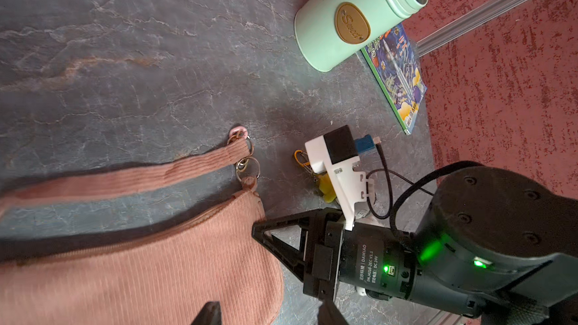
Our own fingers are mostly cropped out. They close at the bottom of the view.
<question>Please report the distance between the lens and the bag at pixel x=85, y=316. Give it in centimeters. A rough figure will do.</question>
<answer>Around 18 cm.</answer>
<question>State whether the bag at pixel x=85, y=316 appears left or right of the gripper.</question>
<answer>Left, judging by the image.</answer>
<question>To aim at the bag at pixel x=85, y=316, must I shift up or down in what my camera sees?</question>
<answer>Head down to aim at the bag at pixel x=85, y=316.</answer>
